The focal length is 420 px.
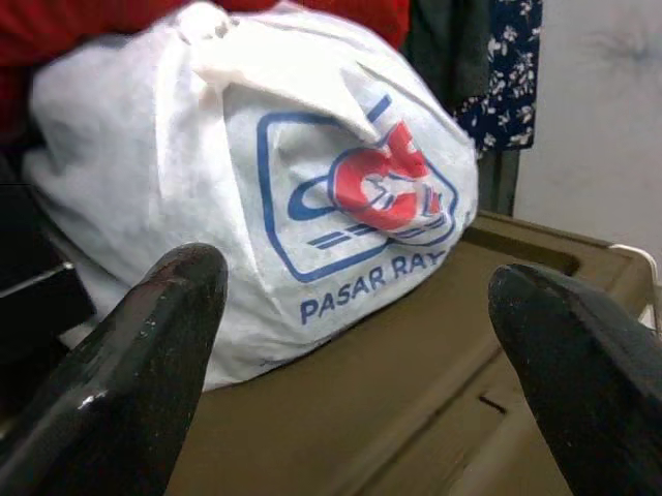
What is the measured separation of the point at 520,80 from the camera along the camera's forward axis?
102.9 cm

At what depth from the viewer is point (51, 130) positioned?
26.6cm

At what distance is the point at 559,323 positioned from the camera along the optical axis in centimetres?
7.4

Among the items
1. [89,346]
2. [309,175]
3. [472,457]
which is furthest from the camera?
[309,175]

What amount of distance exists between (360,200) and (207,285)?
0.625 ft

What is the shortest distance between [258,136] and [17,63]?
179 mm

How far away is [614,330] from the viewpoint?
65mm

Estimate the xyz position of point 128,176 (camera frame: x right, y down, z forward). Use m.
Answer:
(-0.113, -0.040, 0.233)

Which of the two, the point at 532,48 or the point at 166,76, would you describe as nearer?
the point at 166,76

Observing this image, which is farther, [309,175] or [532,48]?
[532,48]

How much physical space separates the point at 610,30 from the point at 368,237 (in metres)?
1.200

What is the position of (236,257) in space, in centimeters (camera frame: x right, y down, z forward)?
(-5.4, 0.5, 23.7)

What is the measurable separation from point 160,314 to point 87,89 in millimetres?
251

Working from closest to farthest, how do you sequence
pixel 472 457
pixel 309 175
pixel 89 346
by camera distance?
pixel 89 346
pixel 472 457
pixel 309 175

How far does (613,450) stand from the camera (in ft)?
0.203

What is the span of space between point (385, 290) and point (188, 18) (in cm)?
22.9

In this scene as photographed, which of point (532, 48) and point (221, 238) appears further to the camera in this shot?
point (532, 48)

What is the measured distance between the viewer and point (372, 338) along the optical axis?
29.1 centimetres

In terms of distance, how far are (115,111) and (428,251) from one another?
0.222 metres

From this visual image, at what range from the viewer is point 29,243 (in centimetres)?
19.8

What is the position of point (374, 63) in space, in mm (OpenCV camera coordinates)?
(29, -127, 288)

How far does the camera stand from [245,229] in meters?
0.238

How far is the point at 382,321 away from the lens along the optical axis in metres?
0.305
